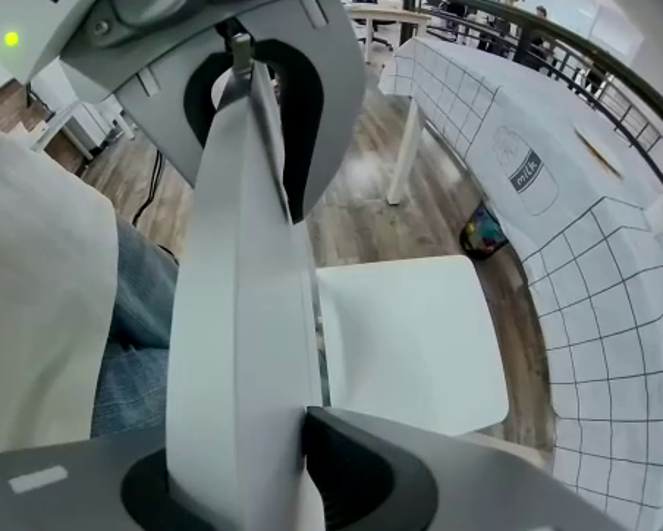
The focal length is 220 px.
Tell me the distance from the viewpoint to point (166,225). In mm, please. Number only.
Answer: 1072
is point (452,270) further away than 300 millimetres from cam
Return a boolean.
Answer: true
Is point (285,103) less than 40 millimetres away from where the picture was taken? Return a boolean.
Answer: false
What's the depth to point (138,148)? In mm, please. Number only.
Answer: 1519
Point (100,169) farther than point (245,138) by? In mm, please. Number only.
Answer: 1337
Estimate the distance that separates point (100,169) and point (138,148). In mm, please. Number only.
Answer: 498
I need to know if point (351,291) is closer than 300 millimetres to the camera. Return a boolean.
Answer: false
